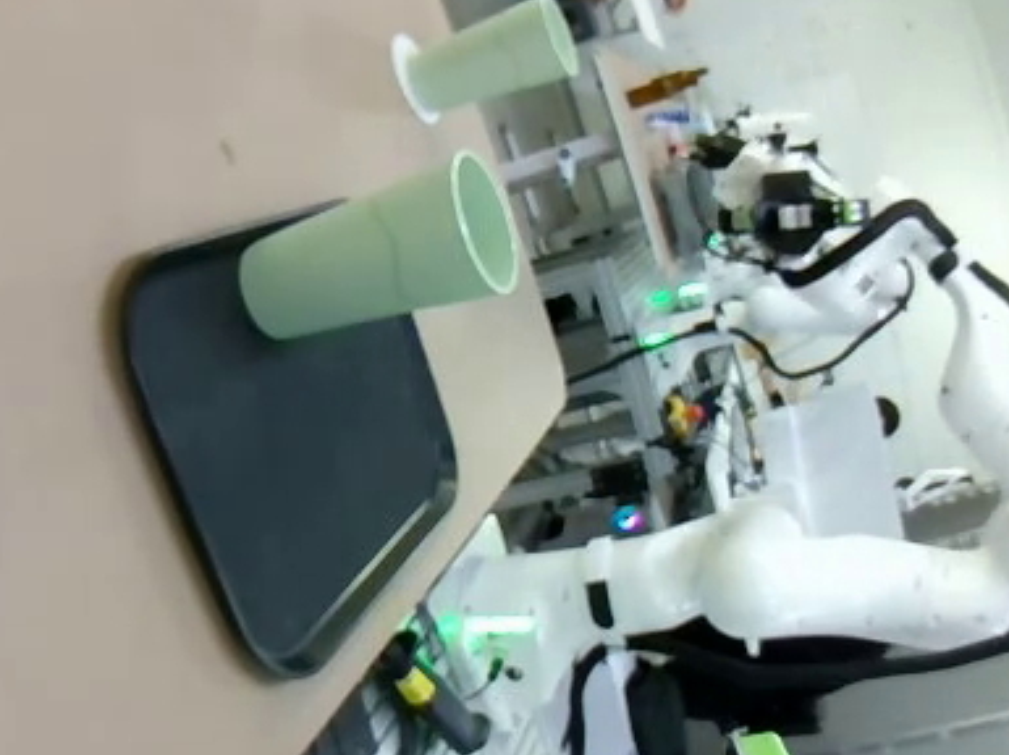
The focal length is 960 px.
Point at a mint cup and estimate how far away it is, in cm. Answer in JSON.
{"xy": [428, 242], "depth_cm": 52.5}
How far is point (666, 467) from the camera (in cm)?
249.9
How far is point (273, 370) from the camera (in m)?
0.610
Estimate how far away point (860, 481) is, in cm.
234.9
